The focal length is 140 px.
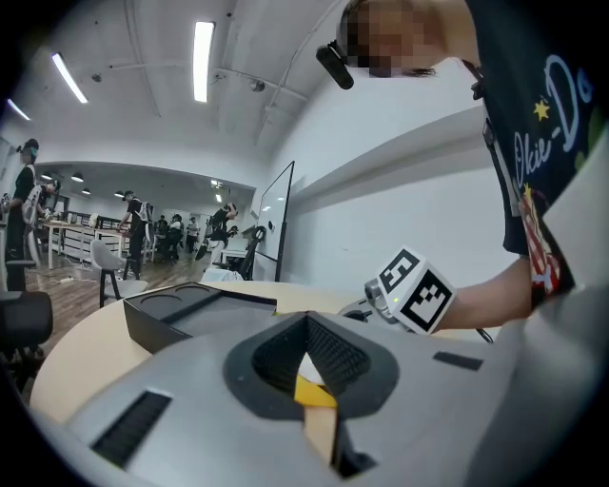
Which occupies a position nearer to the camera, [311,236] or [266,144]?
[311,236]

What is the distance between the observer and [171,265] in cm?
295.7

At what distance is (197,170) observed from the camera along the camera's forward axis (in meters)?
2.276

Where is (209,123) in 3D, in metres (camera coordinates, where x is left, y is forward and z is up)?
(2.057, 2.205, 2.590)

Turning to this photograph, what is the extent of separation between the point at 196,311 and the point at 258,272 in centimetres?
285.4

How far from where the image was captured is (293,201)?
5.289ft

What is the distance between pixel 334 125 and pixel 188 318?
1372mm

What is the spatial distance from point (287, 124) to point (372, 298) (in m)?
2.965

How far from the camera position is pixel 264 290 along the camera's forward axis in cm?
63.8

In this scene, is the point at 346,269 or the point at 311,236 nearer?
the point at 346,269

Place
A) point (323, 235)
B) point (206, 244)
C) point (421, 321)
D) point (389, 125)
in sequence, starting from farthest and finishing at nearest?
point (206, 244)
point (323, 235)
point (389, 125)
point (421, 321)

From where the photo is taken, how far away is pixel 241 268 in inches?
57.27

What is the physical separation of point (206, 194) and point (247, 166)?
263.3cm

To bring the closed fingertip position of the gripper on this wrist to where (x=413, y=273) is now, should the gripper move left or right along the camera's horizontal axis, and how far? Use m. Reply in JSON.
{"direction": "right", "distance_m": 0.102}

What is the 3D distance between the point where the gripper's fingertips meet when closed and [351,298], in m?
0.641

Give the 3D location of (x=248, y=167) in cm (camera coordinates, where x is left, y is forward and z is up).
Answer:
(121.6, 276.5, 162.2)

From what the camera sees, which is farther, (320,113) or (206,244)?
(206,244)

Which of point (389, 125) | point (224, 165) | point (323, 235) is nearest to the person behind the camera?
point (389, 125)

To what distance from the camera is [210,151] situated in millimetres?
2353

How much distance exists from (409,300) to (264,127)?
10.528ft

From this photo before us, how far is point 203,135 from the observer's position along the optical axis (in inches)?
87.18

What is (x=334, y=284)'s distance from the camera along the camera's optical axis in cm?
97.4

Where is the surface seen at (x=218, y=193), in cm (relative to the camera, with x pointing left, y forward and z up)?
(292.1, 425.6, 167.0)

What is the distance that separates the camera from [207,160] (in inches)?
92.51

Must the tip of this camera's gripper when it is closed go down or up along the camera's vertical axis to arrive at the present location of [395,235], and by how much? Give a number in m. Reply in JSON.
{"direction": "up", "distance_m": 0.092}

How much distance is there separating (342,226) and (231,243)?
6.456 feet

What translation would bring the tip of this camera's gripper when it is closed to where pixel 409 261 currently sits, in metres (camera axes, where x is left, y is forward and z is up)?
(-0.111, 0.032, 0.033)
